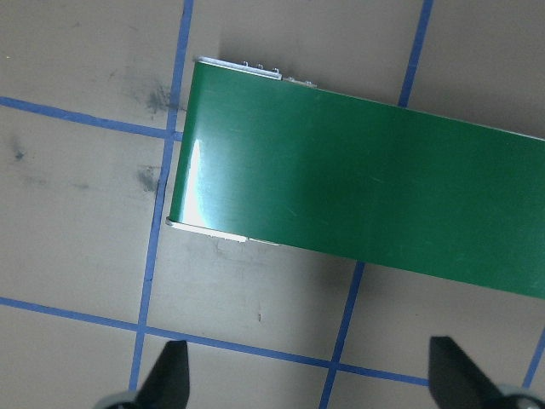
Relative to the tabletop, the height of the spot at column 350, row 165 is 7.0 cm.
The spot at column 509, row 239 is 6.7 cm above the tabletop.
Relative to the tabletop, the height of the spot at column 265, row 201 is 7.1 cm.
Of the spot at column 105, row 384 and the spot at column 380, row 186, the spot at column 380, row 186 is higher.
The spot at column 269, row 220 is 7.1 cm above the tabletop.
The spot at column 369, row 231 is 7.0 cm above the tabletop.
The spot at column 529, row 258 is 6.6 cm above the tabletop.
